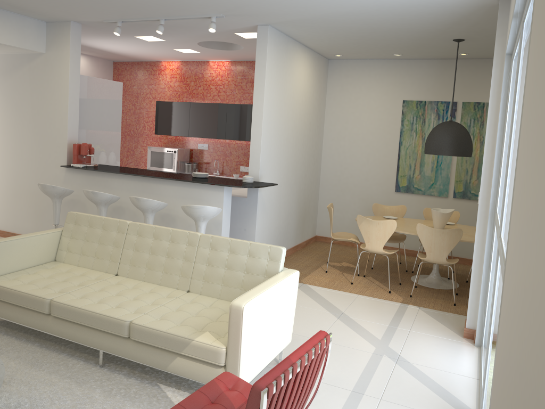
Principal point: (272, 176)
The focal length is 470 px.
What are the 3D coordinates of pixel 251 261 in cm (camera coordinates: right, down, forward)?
(-17, 69, 382)

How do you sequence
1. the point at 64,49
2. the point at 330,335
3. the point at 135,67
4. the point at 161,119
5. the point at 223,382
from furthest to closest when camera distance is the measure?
the point at 135,67
the point at 161,119
the point at 64,49
the point at 223,382
the point at 330,335

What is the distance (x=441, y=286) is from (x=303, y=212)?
2.47 meters

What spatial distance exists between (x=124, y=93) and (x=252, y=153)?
513 cm

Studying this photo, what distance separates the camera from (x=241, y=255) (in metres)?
3.87

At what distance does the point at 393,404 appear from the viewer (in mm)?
3283

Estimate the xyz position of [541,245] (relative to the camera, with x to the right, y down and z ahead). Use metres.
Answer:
(0.33, 0.08, 0.57)

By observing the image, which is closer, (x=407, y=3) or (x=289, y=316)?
(x=289, y=316)

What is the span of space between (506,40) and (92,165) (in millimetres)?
5246

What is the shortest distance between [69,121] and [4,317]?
11.1 feet

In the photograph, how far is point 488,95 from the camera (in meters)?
7.16

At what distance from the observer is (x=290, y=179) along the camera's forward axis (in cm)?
707

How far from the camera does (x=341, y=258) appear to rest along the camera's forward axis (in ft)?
23.9

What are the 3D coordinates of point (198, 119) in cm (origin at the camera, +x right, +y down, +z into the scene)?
(-141, -108, 892)

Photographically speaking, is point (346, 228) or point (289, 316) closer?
point (289, 316)

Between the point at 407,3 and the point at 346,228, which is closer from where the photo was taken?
the point at 407,3

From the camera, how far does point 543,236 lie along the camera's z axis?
562 mm

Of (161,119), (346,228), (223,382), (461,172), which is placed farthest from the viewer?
(161,119)

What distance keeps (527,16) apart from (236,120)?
20.8 feet

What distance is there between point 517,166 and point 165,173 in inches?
222

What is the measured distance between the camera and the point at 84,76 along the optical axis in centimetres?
696

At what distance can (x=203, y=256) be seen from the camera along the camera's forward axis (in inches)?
158

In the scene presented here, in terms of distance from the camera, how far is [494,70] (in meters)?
4.31
